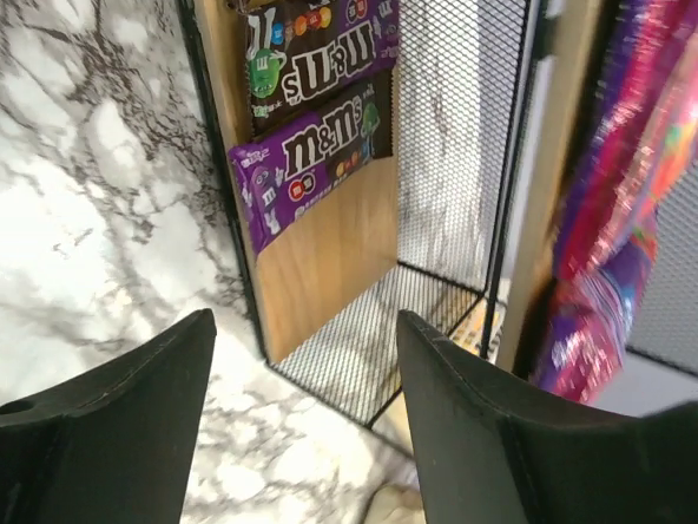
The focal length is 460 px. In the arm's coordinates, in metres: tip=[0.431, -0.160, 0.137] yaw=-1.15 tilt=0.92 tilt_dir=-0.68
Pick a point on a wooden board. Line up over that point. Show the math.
Wooden board: at (337, 250)
Where the gripper would land: (117, 225)
Gap right in the picture ≈ 0.145 m
Gap up in the picture ≈ -0.065 m
Picture right, in the arm's axes = (cos(yaw), sin(yaw)) = (cos(-1.15), sin(-1.15)) = (0.408, -0.913)
Picture up, in the arm's axes = (-sin(yaw), cos(yaw)) = (0.913, 0.408)
Move = gap right * picture right + gap up * picture up = 0.145 * (0.408, -0.913) + (-0.065) * (0.913, 0.408) = (0.000, -0.159) m
Goal = tip + move = (0.431, -0.160) + (0.000, -0.159) = (0.431, -0.319) m
Distance to move = sqrt(0.000^2 + (-0.159)^2) = 0.159 m
Lined up before the move (within 0.02 m)? 0.159 >= 0.02, so no
